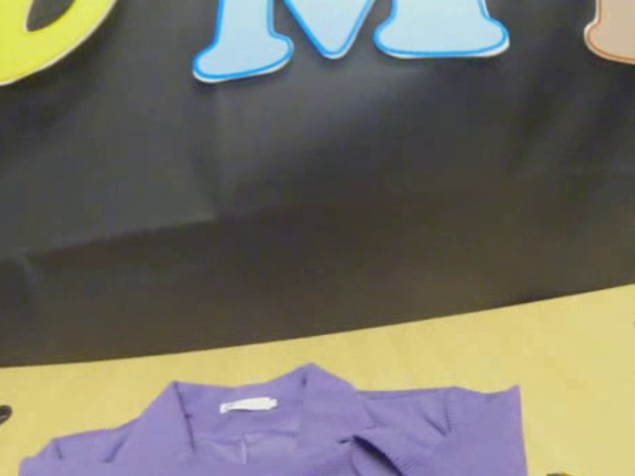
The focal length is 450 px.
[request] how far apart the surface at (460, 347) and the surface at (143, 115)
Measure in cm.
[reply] Approximately 52.3cm.
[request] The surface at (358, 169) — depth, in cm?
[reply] Approximately 52.9cm.
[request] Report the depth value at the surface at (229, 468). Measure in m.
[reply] Approximately 0.300m.
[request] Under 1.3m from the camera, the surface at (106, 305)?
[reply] Yes.
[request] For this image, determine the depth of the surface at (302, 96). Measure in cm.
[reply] Approximately 50.7cm.
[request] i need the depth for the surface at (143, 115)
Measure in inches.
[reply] Approximately 20.8in.
